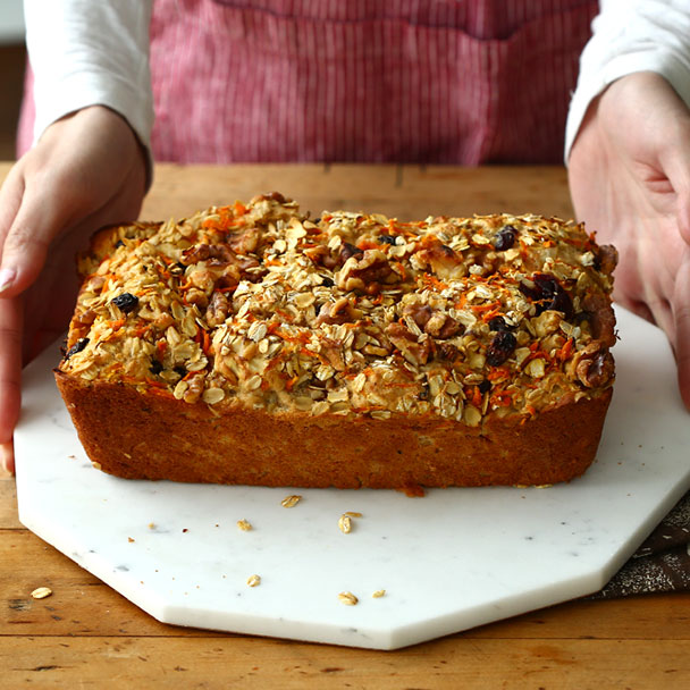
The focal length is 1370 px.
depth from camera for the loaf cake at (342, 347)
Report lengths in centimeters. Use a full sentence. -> The camera sees the loaf cake at (342, 347) at a depth of 52.6cm.
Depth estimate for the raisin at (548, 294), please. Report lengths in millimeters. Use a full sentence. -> The raisin at (548, 294) has a depth from the camera of 547mm.
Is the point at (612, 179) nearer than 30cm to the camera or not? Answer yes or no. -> no
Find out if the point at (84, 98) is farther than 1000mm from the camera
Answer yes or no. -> no
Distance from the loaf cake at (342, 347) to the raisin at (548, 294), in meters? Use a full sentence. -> The direct distance between the raisin at (548, 294) and the loaf cake at (342, 347) works out to 0.088m.
